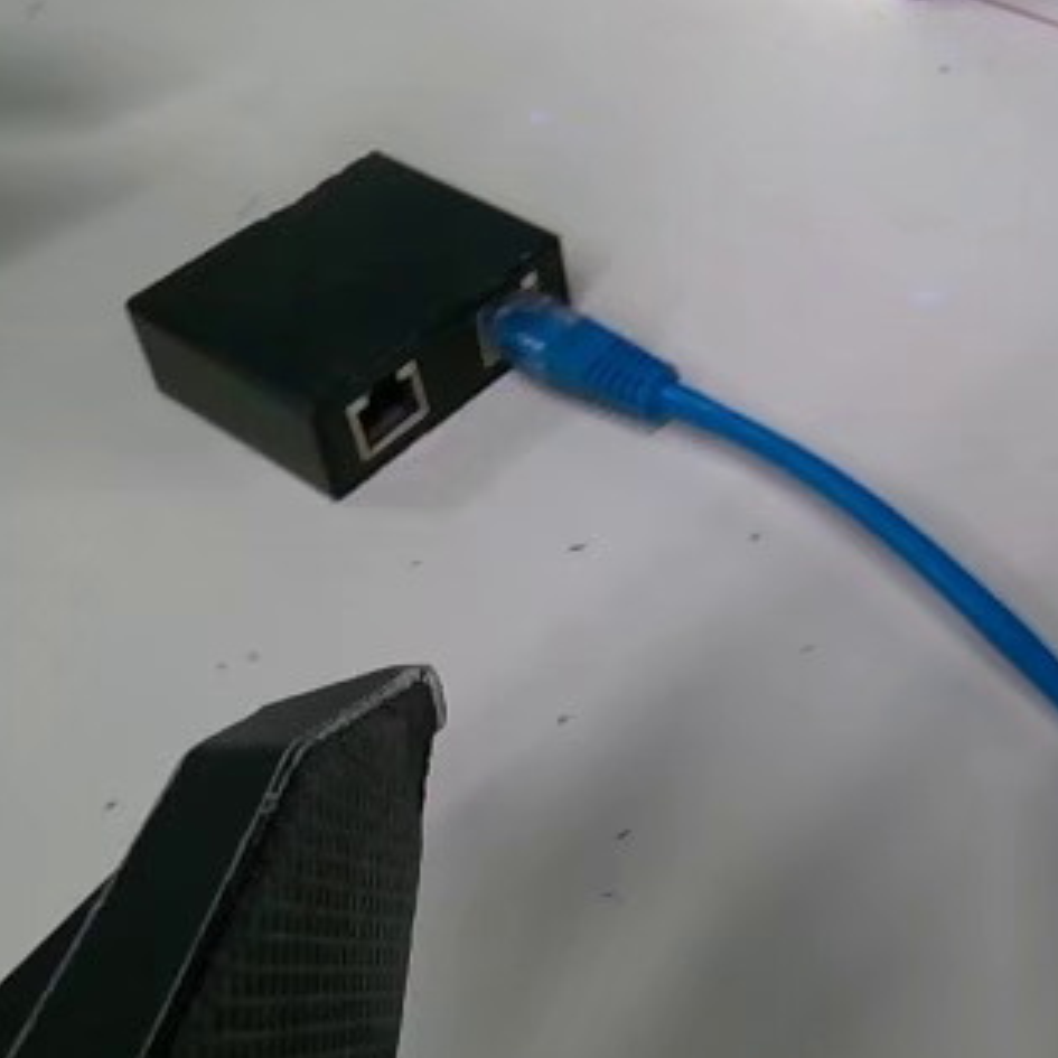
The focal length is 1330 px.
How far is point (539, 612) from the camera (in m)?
0.186
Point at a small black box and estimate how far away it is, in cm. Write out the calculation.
Location: (324, 334)
Edges: (209, 419), (490, 205)
Apparent span = √((490 - 209)² + (419 - 205)²) = 353 px
Actual span ≈ 5.7 cm
Depth = focal length · actual span / apparent span = 1330 · 5.7 / 353 = 21.5 cm
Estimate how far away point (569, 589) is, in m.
0.189
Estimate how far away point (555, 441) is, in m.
0.209
